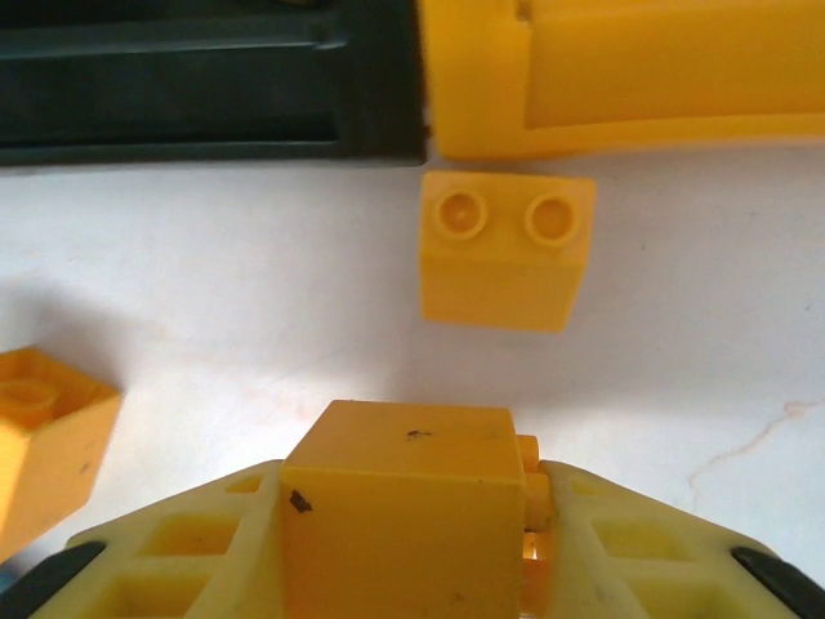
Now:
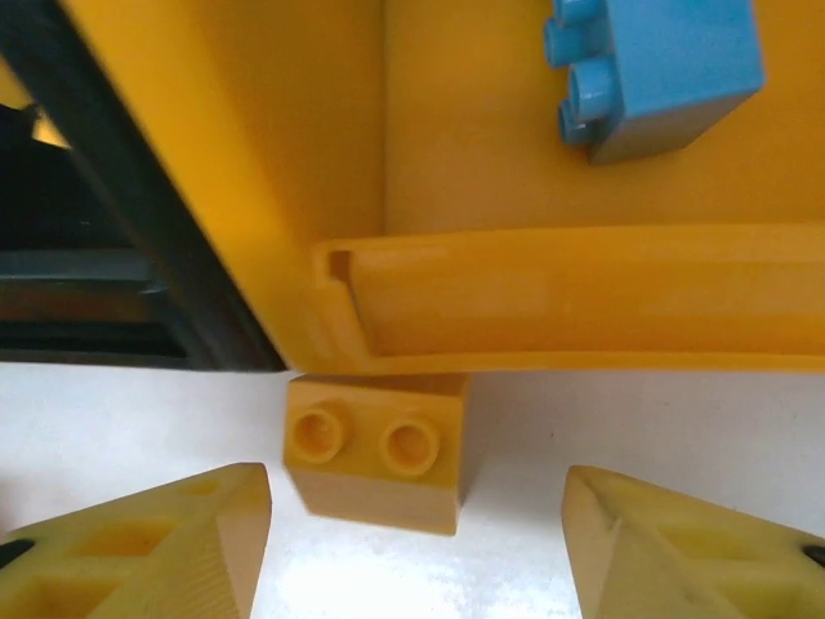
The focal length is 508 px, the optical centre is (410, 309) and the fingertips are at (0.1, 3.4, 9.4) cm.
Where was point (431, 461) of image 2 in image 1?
[574, 232]
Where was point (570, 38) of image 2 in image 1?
out of view
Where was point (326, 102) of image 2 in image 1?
out of view
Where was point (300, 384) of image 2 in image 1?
[438, 174]
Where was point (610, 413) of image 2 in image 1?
[697, 225]
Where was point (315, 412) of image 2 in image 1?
[461, 190]
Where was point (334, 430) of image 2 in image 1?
[480, 207]
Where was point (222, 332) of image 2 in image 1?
[385, 101]
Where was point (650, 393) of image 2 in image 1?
[738, 202]
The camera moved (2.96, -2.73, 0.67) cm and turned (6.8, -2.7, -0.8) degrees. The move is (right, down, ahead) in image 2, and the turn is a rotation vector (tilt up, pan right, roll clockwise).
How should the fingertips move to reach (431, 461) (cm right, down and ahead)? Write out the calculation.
Same point in image 1: (574, 232)
Lens distortion: small
Without the rotation = (574, 232) rotated by (-6.8, 2.7, 0.8) degrees = (600, 295)
Shift in x = 600 − 431 = 169 px
Pixels from centre = 600 − 410 = 190 px
Depth = (focal length × move right − pixels from centre × move ahead) ÷ shift = (508 × 2.96 − 190 × 0.67) ÷ 169 = (1503.68 − 127.3) ÷ 169 = 1376.38 ÷ 169 = 8.1 cm
Right of the camera = (x − centre x) × depth ÷ focal length = (431 − 410) × 8.1 ÷ 508 = 0.3 cm
Down from the camera = (y − centre y) × depth ÷ focal length = (461 − 309) × 8.1 ÷ 508 = 2.4 cm
Offset = (right, down, depth) − fingertips = (0.3, 2.4, 8.1) − (0.1, 3.4, 9.4) = (0.2, -1.0, -1.3) cm
Is that point where the fingertips would close? maybe
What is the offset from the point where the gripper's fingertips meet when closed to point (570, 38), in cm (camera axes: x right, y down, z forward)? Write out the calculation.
Same point in image 1: out of view, so can't triangulate
Depth by eye ≈ 8.8 cm
Right of the camera = (x − centre x) × depth ÷ focal length = (570 − 410) × 8.8 ÷ 508 = 2.8 cm
Down from the camera = (y − centre y) × depth ÷ focal length = (38 − 309) × 8.8 ÷ 508 = -4.7 cm
Offset = (right, down, depth) − fingertips = (2.8, -4.7, 8.8) − (0.1, 3.4, 9.4) = (2.7, -8.1, -0.6) cm
Is that point where the fingertips would close? no
